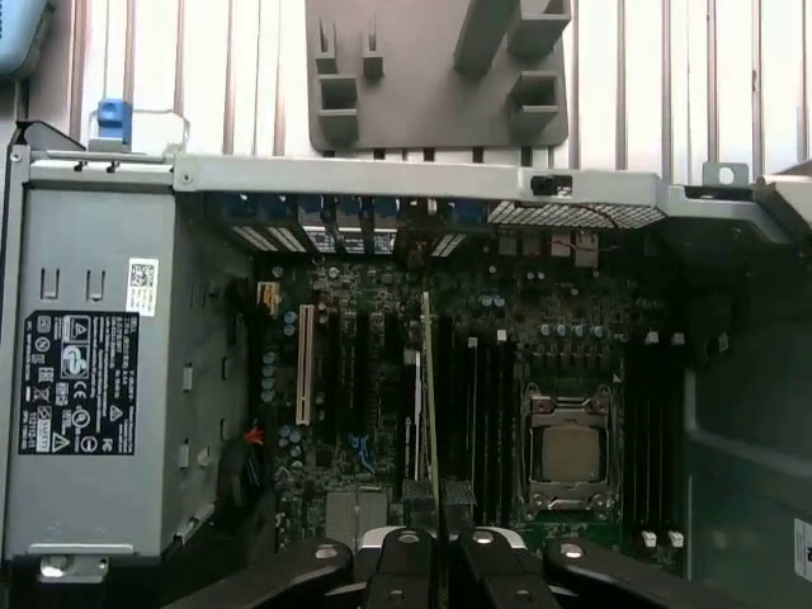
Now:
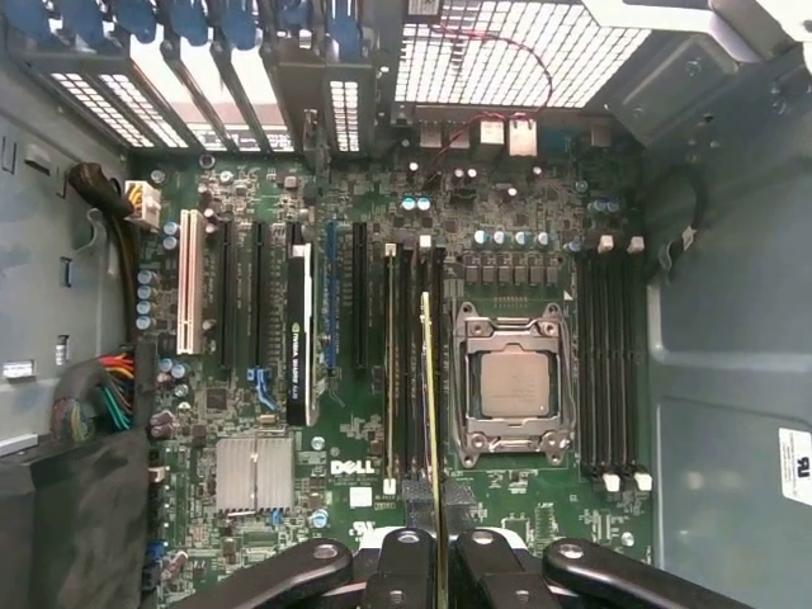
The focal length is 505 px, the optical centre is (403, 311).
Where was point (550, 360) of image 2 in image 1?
[600, 434]
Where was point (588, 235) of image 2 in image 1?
[635, 327]
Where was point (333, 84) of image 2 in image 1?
[447, 234]
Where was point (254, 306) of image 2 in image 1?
[356, 383]
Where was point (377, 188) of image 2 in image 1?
[459, 284]
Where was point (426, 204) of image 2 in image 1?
[502, 302]
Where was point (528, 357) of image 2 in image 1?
[582, 431]
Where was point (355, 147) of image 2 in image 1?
[446, 255]
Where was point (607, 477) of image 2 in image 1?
[645, 534]
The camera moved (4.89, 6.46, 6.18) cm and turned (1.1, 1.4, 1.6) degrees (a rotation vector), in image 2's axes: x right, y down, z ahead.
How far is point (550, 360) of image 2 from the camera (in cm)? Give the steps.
Match in image 1: (600, 434)
Lens distortion: small
Without the rotation = (600, 434) rotated by (-1.1, -1.4, -1.6) degrees = (590, 438)
Parallax in y = 438 - 360 = 78 px
Pixels from centre = 438 - 311 = 127 px
Depth = (focal length * move down - pixels from centre * move ahead) / parallax = (505 * 6.46 - 127 * 6.18) / 78 = (3262.3 - 784.86) / 78 = 2477.44 / 78 = 31.8 cm
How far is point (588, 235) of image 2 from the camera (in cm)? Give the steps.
Match in image 1: (635, 327)
Lens distortion: small
Without the rotation = (635, 327) rotated by (-1.1, -1.4, -1.6) degrees = (621, 330)
Parallax in y = 330 - 235 = 95 px
Pixels from centre = 330 - 311 = 19 px
Depth = (focal length * move down - pixels from centre * move ahead) / parallax = (505 * 6.46 - 19 * 6.18) / 95 = (3262.3 - 117.42) / 95 = 3144.88 / 95 = 33.1 cm
